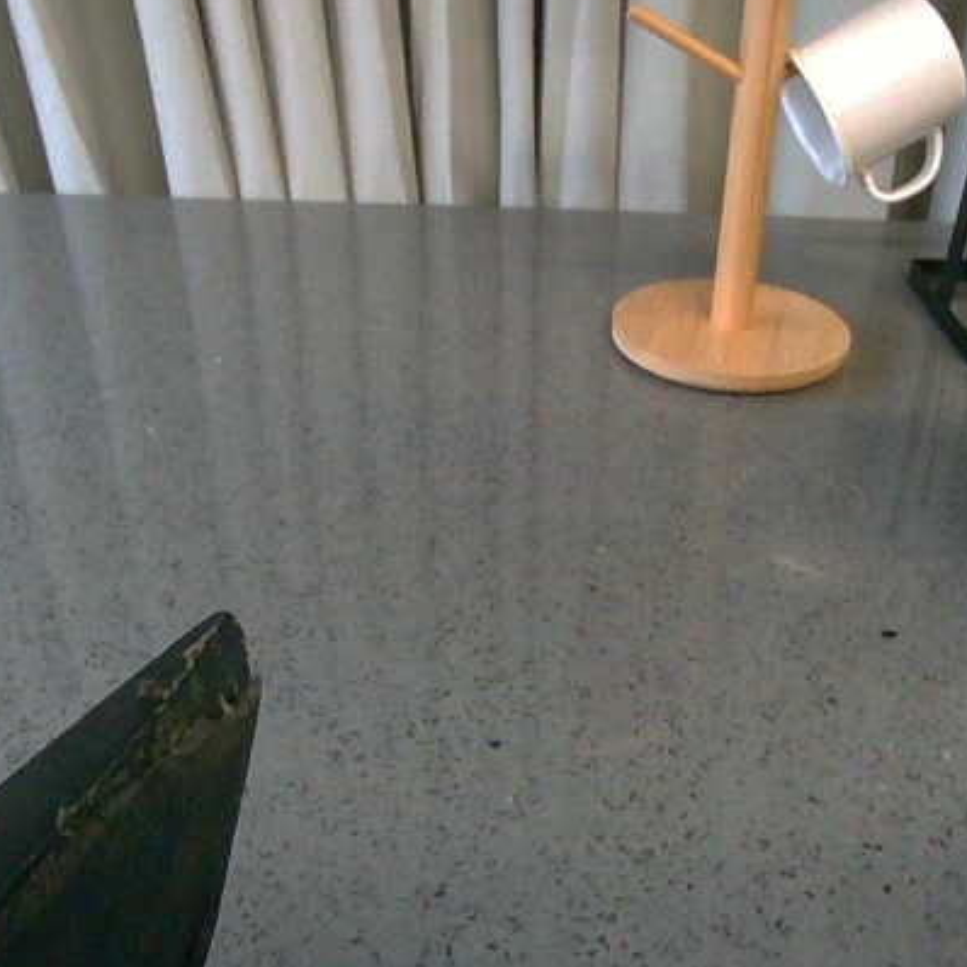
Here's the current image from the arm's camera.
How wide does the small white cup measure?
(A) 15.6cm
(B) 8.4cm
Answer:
(B) 8.4cm
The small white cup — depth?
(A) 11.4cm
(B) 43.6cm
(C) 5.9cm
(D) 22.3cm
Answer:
(B) 43.6cm
